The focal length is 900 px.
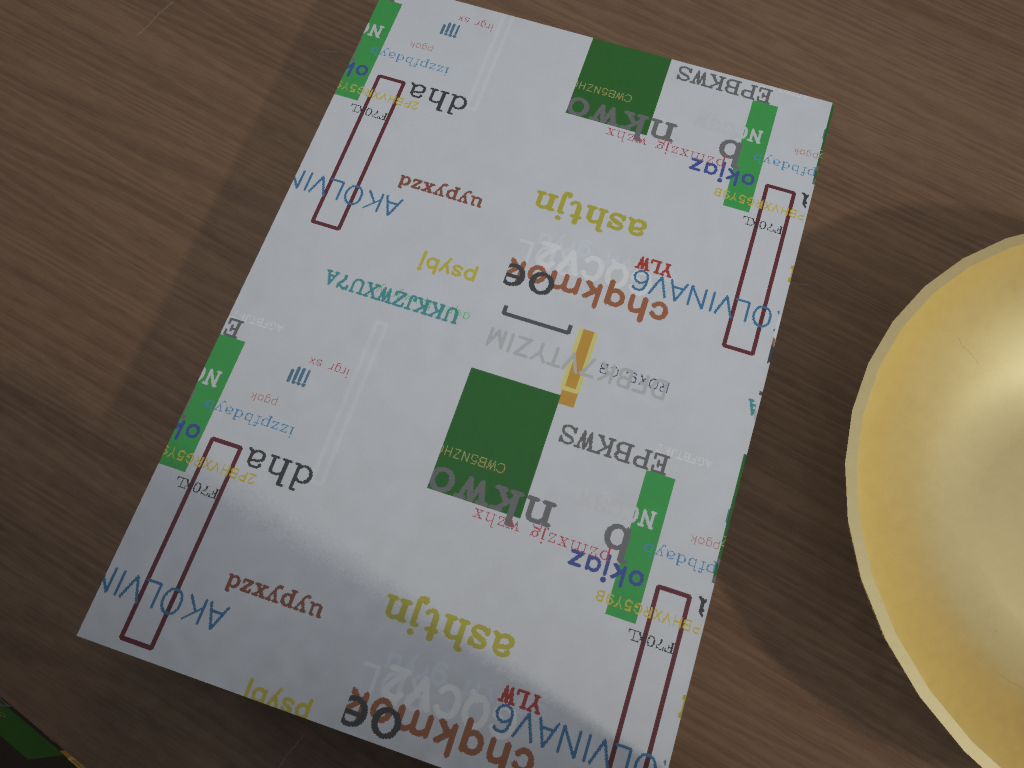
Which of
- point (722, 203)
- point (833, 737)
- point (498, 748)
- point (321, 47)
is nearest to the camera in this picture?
point (498, 748)

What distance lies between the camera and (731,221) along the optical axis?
0.883 feet

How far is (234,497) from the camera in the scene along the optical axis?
0.240 metres

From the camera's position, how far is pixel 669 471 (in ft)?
0.798

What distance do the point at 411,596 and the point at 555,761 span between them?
0.177ft

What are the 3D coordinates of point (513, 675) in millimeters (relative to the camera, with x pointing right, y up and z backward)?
(0, -73, -226)

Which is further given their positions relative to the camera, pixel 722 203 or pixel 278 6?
pixel 278 6

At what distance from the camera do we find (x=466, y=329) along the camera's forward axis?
257 millimetres

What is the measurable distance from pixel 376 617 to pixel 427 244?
0.354 ft

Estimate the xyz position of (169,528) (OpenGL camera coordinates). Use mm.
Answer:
(-91, -38, -237)

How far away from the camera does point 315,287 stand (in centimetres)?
26.1

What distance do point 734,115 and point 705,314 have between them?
0.229 feet

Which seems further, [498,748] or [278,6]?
[278,6]

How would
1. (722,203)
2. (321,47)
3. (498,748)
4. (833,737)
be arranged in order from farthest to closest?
1. (321,47)
2. (722,203)
3. (833,737)
4. (498,748)

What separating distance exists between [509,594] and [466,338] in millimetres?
73

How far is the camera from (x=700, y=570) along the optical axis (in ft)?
0.770

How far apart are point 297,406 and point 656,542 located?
0.105m

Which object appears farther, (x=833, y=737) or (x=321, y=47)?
(x=321, y=47)

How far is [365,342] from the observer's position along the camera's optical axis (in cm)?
25.5

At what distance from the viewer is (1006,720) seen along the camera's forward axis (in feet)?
0.780

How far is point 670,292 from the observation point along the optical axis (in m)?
0.261

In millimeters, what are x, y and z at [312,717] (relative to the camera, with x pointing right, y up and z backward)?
(-49, -83, -222)

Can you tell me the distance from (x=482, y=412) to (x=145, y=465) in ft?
0.356
